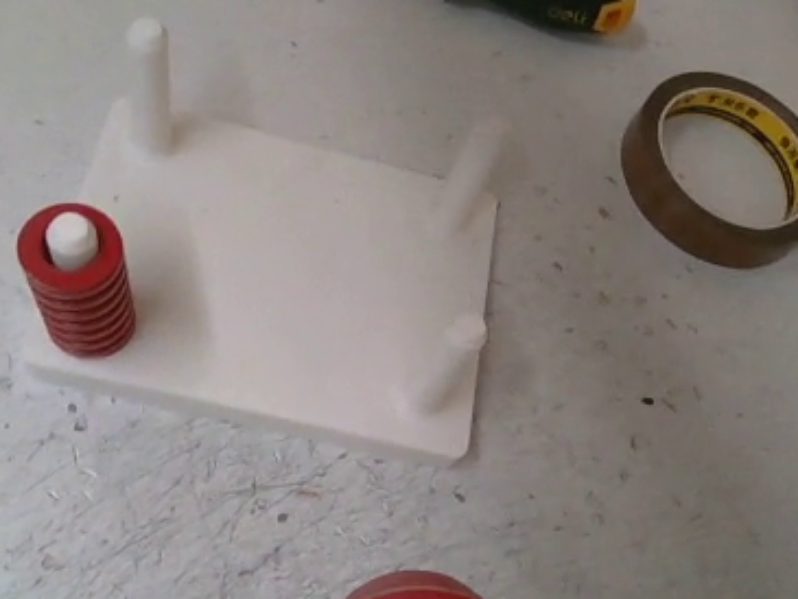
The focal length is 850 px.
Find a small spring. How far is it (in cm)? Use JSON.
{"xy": [79, 280], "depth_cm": 24.4}
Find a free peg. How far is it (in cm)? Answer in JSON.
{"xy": [147, 73], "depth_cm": 28.8}
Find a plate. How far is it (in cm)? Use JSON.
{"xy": [294, 289], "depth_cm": 32.4}
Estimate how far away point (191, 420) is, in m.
0.298
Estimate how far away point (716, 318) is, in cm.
37.4
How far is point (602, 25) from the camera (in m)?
0.410
